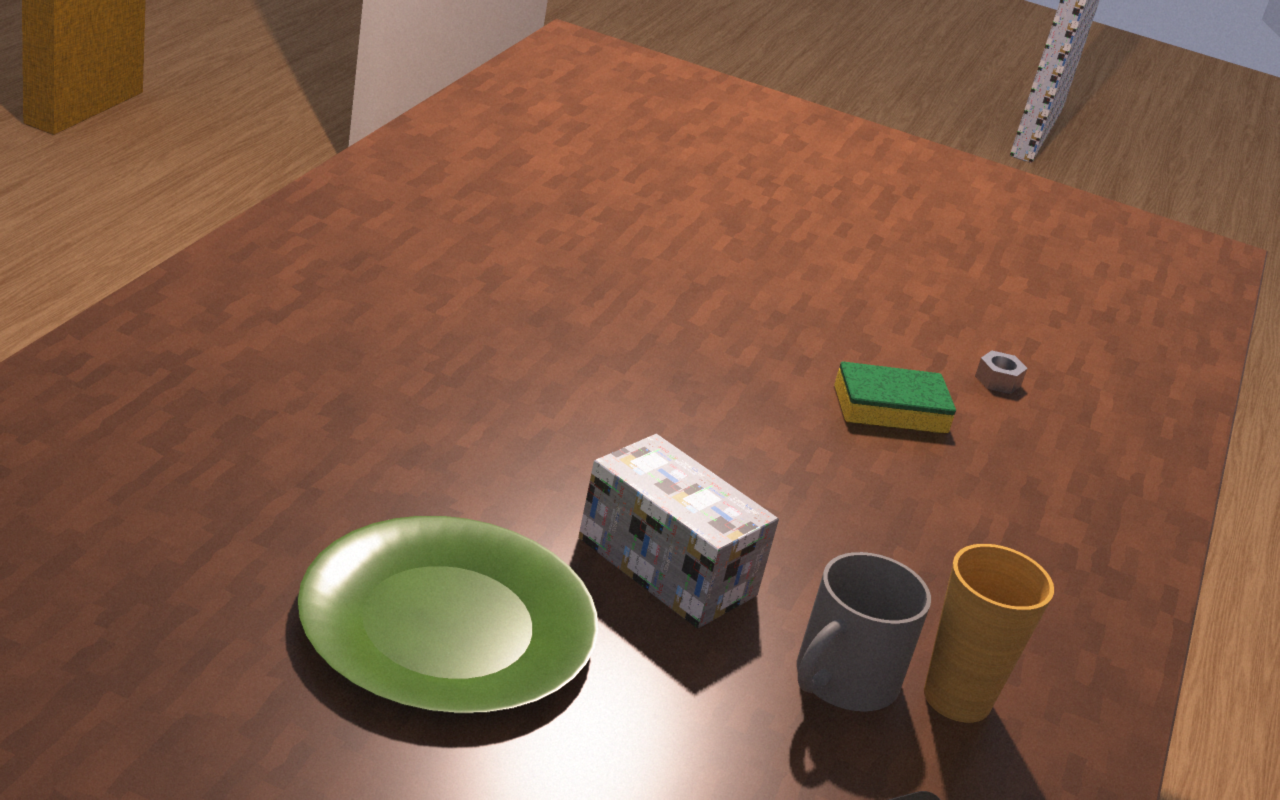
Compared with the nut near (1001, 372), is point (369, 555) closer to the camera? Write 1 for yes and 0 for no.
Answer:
1
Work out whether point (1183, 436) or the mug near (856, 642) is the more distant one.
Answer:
point (1183, 436)
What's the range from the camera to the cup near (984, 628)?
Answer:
3.7 ft
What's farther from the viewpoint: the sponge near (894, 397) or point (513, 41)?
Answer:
point (513, 41)
